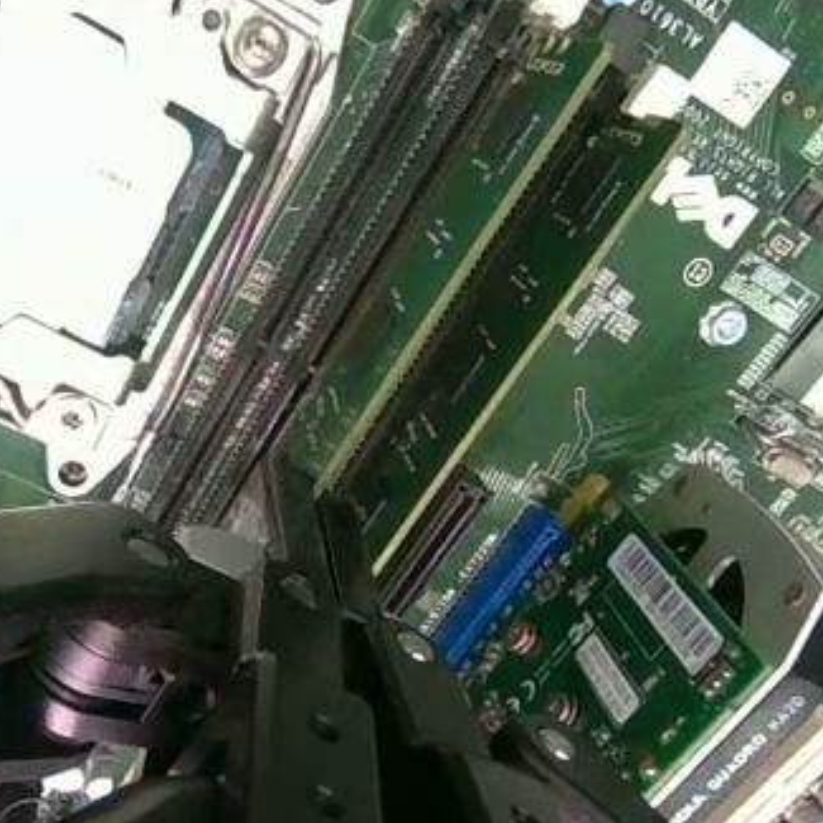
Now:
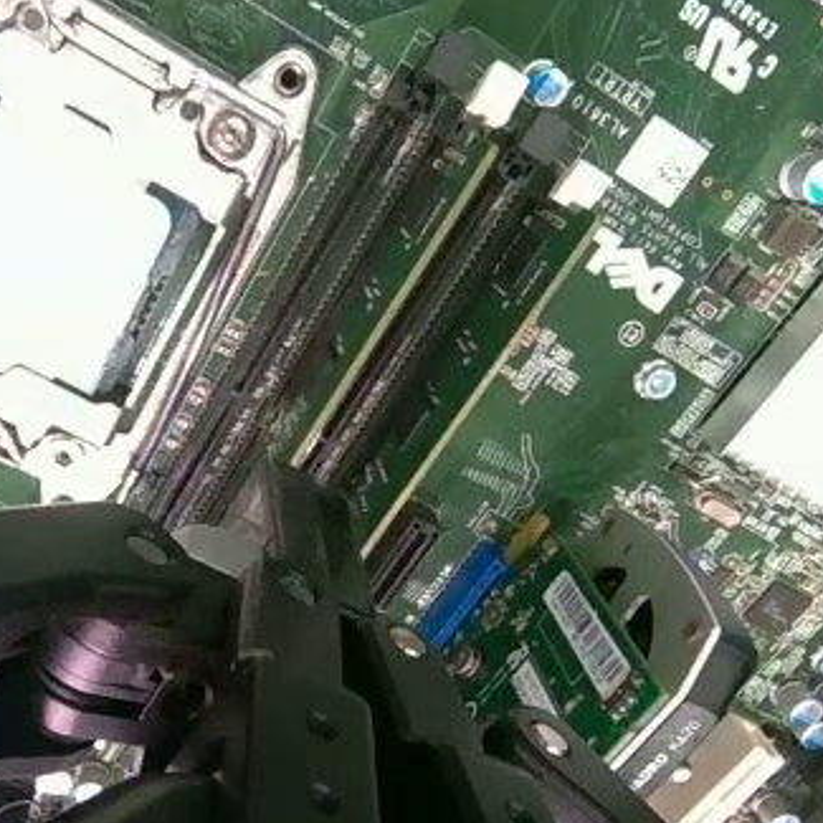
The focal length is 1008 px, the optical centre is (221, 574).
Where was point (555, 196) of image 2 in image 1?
[629, 108]
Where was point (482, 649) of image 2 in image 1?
[536, 623]
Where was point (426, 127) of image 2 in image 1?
[478, 37]
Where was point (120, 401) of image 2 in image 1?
[135, 354]
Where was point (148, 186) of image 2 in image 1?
[166, 106]
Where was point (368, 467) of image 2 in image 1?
[411, 424]
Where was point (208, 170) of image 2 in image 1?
[235, 88]
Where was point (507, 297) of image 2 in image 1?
[574, 225]
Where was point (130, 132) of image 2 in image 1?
[146, 44]
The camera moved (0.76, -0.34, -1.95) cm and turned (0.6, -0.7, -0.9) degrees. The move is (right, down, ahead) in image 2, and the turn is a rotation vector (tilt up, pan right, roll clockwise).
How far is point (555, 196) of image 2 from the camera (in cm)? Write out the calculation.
Same point in image 1: (629, 108)
Lens distortion: small
Corrected for the turn = (629, 108) rotated by (-0.6, 0.7, 0.9) degrees = (649, 125)
Parallax in x = 649 - 555 = 94 px
Pixels from centre = 649 - 221 = 428 px
Depth = (focal length · move right - pixels from centre · move ahead) / parallax = (1008 · 0.76 - 428 · (-1.95)) / 94 = (766.08 - (-834.6)) / 94 = 1600.68 / 94 = 17.0 cm
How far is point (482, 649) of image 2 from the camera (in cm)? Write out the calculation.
Same point in image 1: (536, 623)
Lens distortion: small
Corrected for the turn = (536, 623) rotated by (-0.6, 0.7, 0.9) degrees = (549, 639)
Parallax in x = 549 - 482 = 67 px
Pixels from centre = 549 - 221 = 328 px
Depth = (focal length · move right - pixels from centre · move ahead) / parallax = (1008 · 0.76 - 328 · (-1.95)) / 67 = (766.08 - (-639.6)) / 67 = 1405.68 / 67 = 21.0 cm
